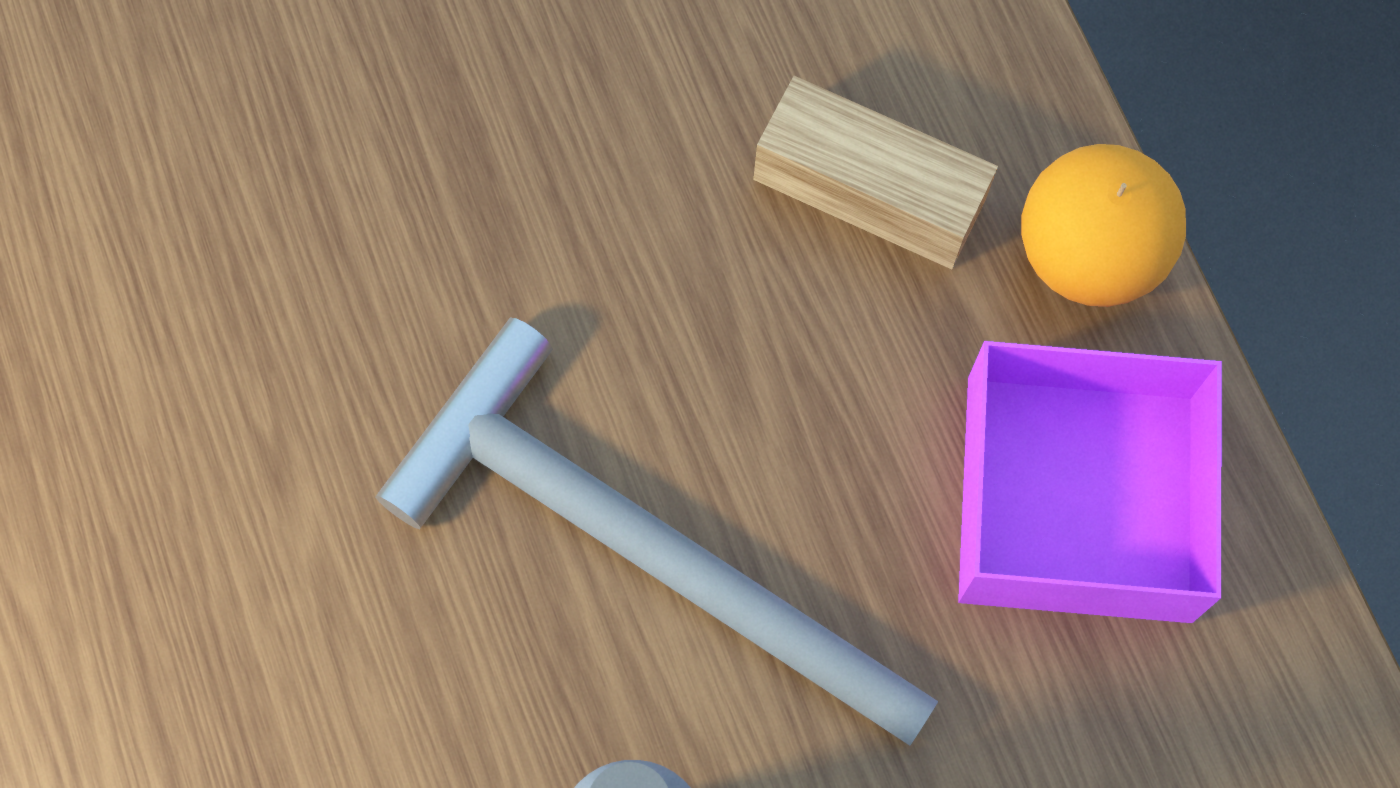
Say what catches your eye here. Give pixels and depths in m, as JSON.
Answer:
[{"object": "block", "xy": [873, 172], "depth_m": 1.008}]

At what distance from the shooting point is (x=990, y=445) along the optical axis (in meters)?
1.003

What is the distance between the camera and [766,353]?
3.345ft

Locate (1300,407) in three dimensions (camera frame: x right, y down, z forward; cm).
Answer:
(55.4, 1.2, 187.9)

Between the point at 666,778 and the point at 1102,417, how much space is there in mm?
331

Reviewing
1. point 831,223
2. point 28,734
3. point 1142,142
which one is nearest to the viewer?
point 28,734

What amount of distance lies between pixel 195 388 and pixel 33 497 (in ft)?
0.305

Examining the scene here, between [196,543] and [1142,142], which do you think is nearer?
[196,543]

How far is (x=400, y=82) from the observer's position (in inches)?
41.91

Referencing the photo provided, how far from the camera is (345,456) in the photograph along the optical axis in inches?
39.29

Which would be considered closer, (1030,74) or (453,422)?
(453,422)

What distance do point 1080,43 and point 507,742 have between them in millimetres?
472

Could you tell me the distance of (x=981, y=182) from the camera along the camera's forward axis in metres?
1.007

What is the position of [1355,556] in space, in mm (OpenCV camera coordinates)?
(591, 146, 1834)

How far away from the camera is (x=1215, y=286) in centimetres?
191.6

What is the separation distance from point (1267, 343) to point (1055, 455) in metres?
0.967

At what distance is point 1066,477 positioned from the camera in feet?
3.276

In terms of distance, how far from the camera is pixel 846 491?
0.997 m
